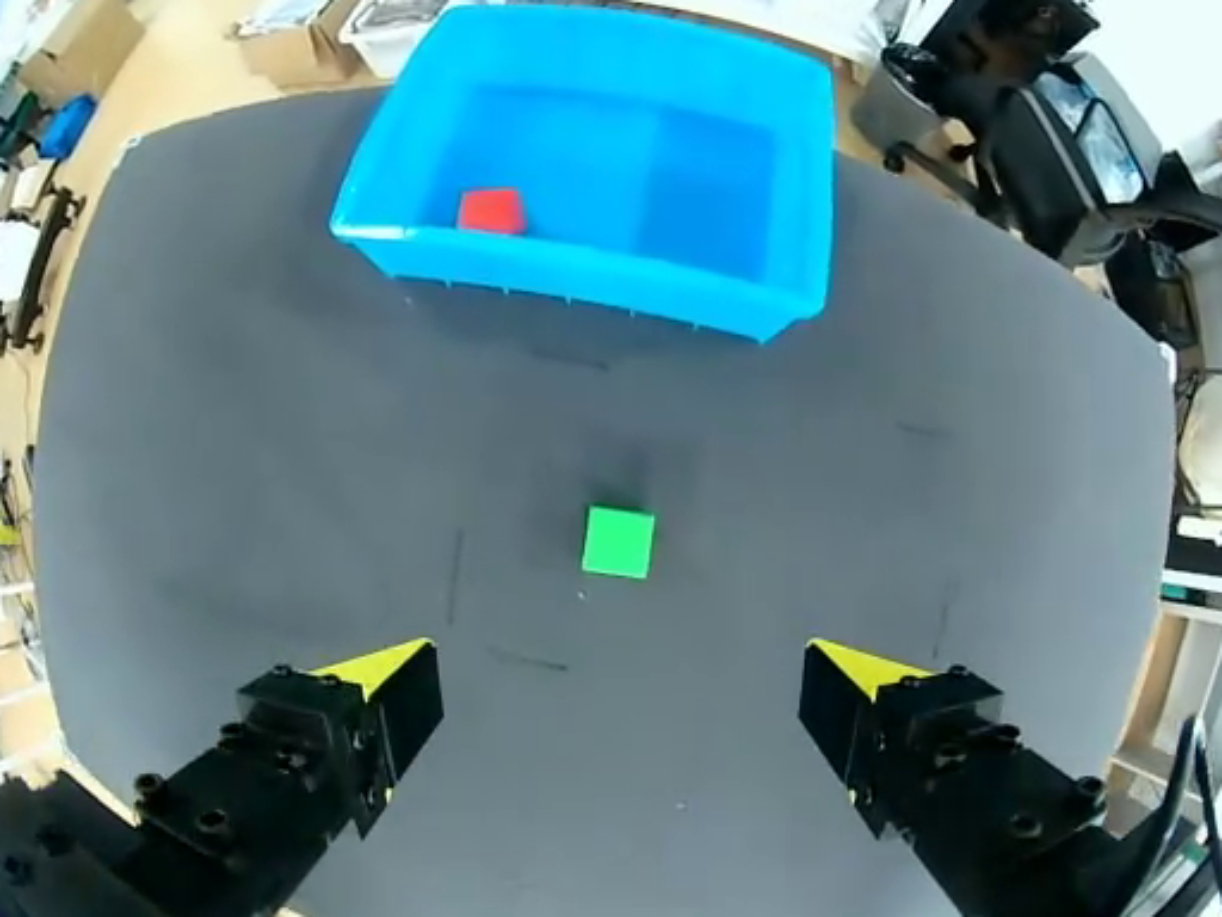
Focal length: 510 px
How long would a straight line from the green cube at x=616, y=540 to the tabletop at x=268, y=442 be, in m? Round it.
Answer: That's roughly 0.21 m.
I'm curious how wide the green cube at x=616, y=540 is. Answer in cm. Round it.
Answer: The green cube at x=616, y=540: about 3 cm.
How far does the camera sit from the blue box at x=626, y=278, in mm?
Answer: Somewhere near 206 mm.
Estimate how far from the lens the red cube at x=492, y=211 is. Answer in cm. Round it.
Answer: Somewhere near 22 cm.
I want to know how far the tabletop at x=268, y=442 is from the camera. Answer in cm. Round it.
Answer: I'd say 24 cm.
